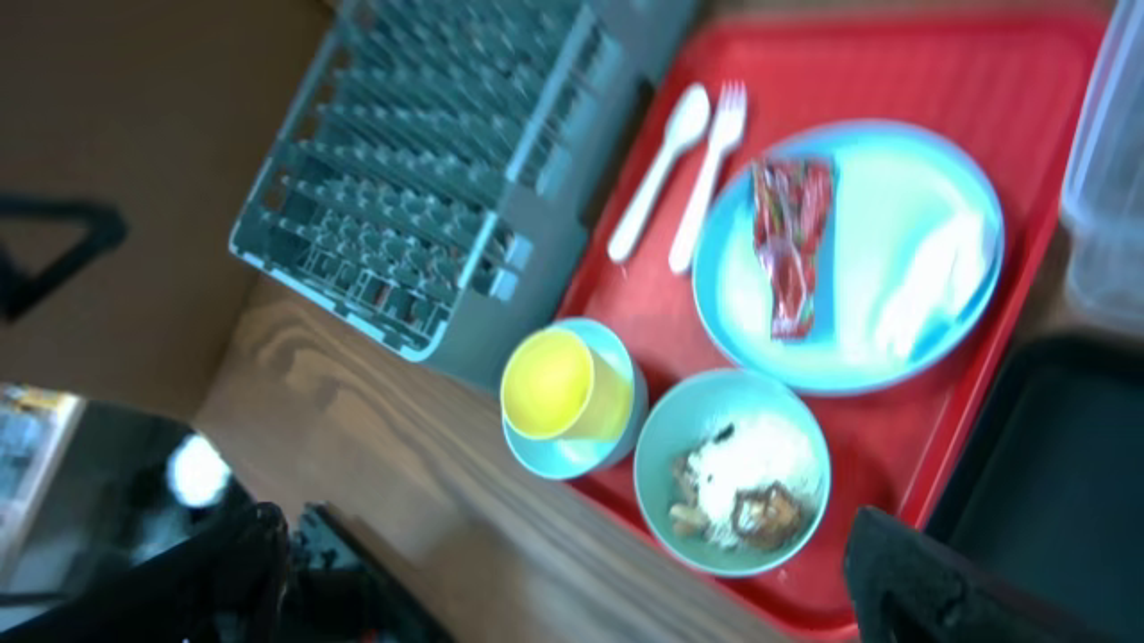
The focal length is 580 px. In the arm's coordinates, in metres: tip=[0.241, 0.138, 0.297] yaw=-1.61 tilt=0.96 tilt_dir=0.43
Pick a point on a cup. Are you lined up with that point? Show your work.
Cup: at (565, 393)
Going straight down, the gripper lands at: (858, 553)
Offset right in the picture ≈ -0.162 m
Offset up in the picture ≈ 0.105 m
Picture right, in the arm's axes = (cos(yaw), sin(yaw)) = (cos(-1.61), sin(-1.61)) = (-0.039, -0.999)
Picture up, in the arm's axes = (-sin(yaw), cos(yaw)) = (0.999, -0.039)
Move = offset right × picture right + offset up × picture up = -0.162 × (-0.039, -0.999) + 0.105 × (0.999, -0.039) = (0.111, 0.158) m
New position = tip + move = (0.241, 0.138) + (0.111, 0.158) = (0.352, 0.296) m
Distance to move = √(0.111² + 0.158²) = 0.193 m
Lined up (within 0.02 m)? 0.193 ≥ 0.02, so no
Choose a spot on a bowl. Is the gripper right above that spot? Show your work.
Bowl: at (721, 399)
Going straight down, the gripper lands at: (858, 553)
Offset right in the picture ≈ -0.065 m
Offset up in the picture ≈ 0.096 m
Picture right, in the arm's axes = (cos(yaw), sin(yaw)) = (cos(-1.61), sin(-1.61)) = (-0.039, -0.999)
Picture up, in the arm's axes = (-sin(yaw), cos(yaw)) = (0.999, -0.039)
Move = offset right × picture right + offset up × picture up = -0.065 × (-0.039, -0.999) + 0.096 × (0.999, -0.039) = (0.098, 0.061) m
New position = tip + move = (0.241, 0.138) + (0.098, 0.061) = (0.339, 0.199) m
Distance to move = √(0.098² + 0.061²) = 0.115 m
Lined up (within 0.02 m)? 0.115 ≥ 0.02, so no
